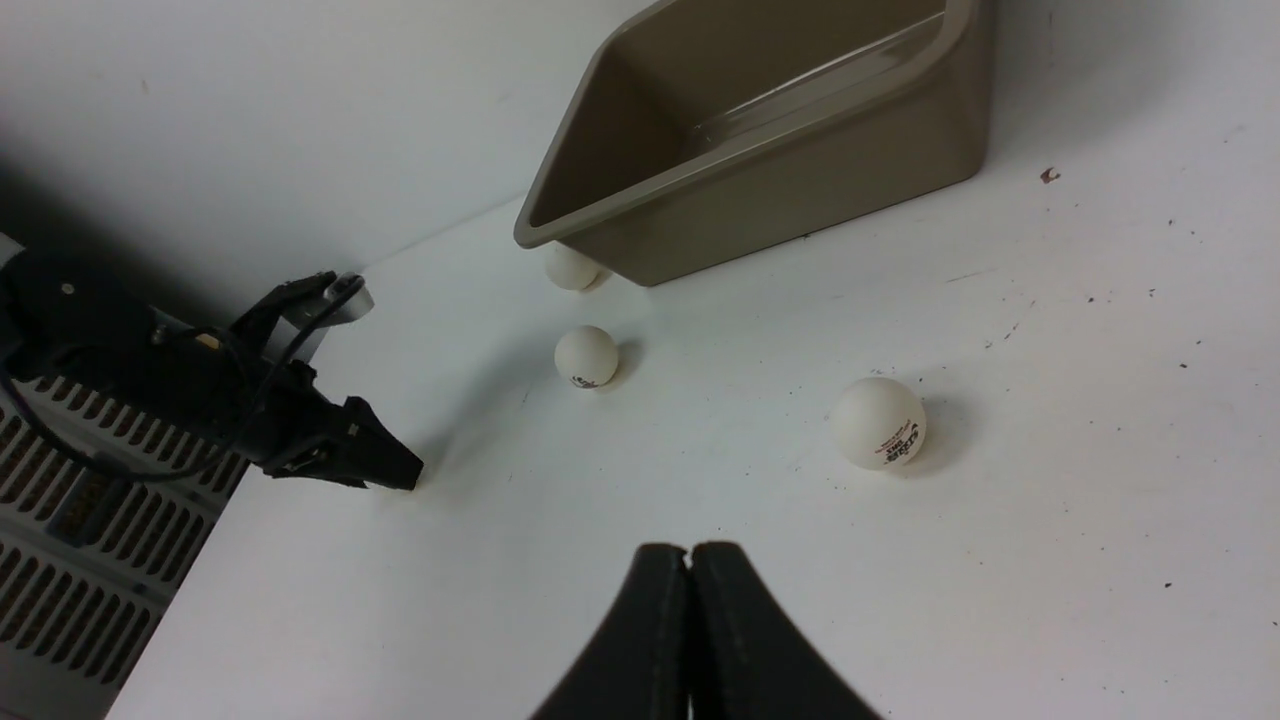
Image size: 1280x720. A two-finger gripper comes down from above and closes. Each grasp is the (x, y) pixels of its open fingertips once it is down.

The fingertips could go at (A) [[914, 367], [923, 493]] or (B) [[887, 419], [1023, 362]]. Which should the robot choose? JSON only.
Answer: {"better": "A", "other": "finger_hits_object"}

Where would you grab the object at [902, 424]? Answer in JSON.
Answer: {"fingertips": [[873, 502], [906, 378]]}

